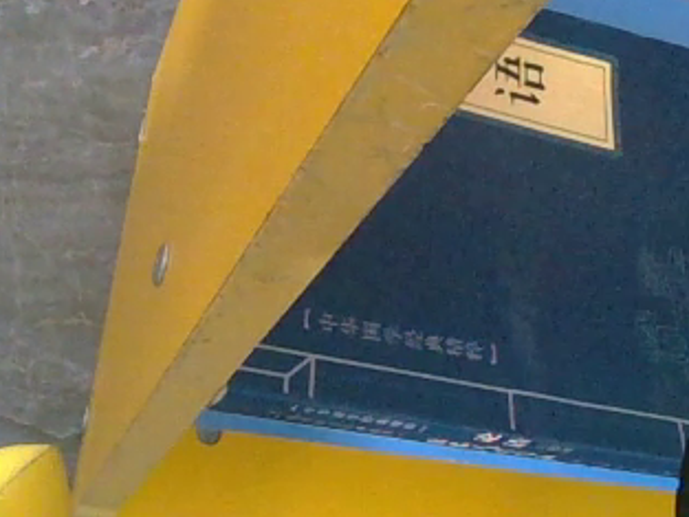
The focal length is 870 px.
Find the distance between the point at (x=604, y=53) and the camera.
260 mm.
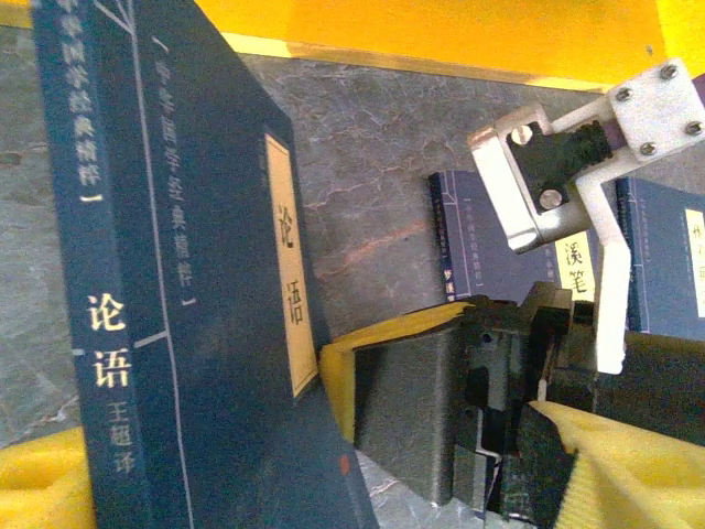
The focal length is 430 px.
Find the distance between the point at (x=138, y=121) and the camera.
66 mm.
